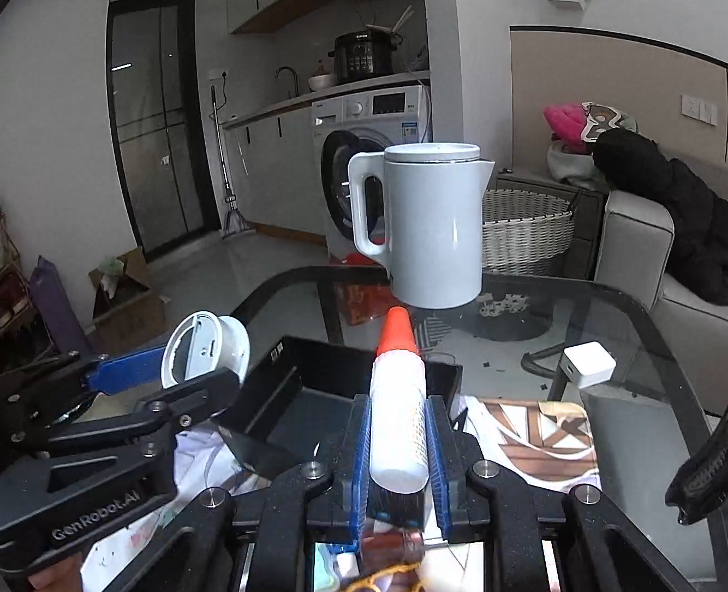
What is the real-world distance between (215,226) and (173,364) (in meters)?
2.552

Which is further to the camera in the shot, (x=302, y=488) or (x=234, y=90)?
(x=234, y=90)

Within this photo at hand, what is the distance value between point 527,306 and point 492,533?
0.456m

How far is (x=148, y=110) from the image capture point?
1729 mm

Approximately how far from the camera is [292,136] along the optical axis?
5.598 ft

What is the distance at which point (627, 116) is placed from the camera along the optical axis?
0.850 metres

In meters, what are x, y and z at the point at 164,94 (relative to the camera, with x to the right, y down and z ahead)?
(-1.464, -1.462, 1.766)

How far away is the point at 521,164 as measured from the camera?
1396 mm

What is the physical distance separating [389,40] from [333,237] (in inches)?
40.37

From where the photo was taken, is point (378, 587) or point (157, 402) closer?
point (157, 402)

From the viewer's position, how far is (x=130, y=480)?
0.220ft

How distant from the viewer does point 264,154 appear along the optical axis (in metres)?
1.979

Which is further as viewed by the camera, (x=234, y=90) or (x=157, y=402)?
(x=234, y=90)

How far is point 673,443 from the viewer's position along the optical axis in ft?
0.668

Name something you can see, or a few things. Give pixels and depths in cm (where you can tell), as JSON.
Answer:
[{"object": "glass table", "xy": [627, 327]}, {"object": "glue bottle", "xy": [397, 409], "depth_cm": 10.8}, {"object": "black box", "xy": [294, 404], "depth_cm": 33.5}]

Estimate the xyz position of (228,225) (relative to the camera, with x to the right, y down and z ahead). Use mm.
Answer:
(-1058, -554, 2421)

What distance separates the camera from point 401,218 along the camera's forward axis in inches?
17.61

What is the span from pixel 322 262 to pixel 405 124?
878mm
